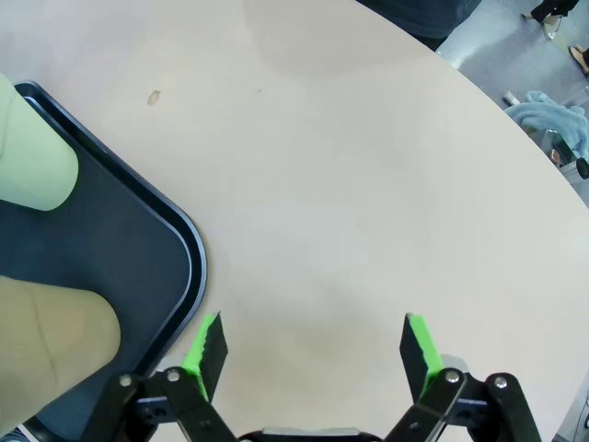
Input: Which is at a greater distance from the camera, the tray at (139, 250) or the surface at (368, 60)?
1. the tray at (139, 250)
2. the surface at (368, 60)
Output: 2
Input: What is the depth value of the surface at (149, 373)?
1. 22.5 centimetres
2. 12.8 centimetres
Output: 1
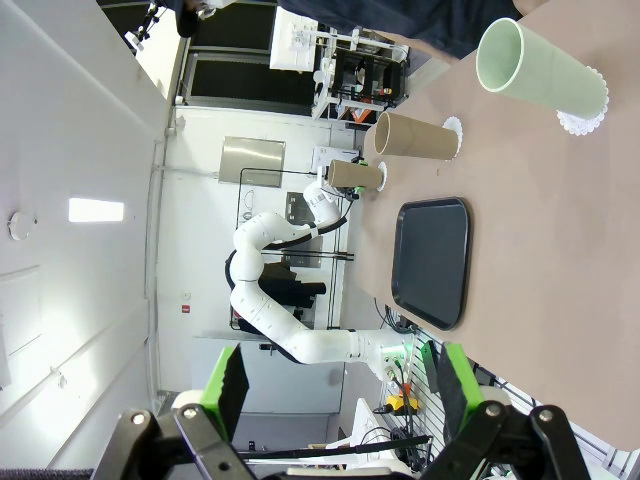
Input: Which is at a greater distance from the camera, the surface at (192, 280) or the mint cup at (540, 70)?
1. the surface at (192, 280)
2. the mint cup at (540, 70)
Output: 1
Input: What is the depth value of the surface at (367, 48)?
1. 670.8 centimetres
2. 2840.8 centimetres
3. 326.0 centimetres
4. 1380.4 centimetres
Output: 3
